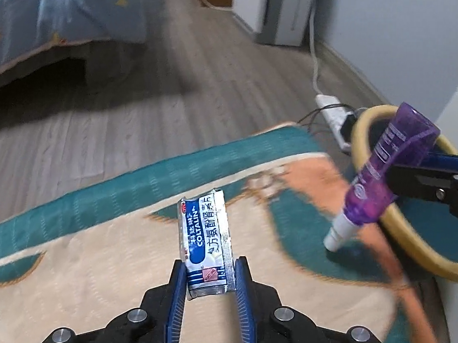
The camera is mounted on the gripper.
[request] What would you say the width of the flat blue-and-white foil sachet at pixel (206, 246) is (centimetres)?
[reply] 2.7cm
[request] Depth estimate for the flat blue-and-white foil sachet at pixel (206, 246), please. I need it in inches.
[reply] 4.9in
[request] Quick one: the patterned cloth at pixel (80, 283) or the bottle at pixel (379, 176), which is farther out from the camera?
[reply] the patterned cloth
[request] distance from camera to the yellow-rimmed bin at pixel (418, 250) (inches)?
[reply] 7.0in
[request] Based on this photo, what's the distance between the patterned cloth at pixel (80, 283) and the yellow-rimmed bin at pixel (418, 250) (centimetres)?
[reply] 30.5cm
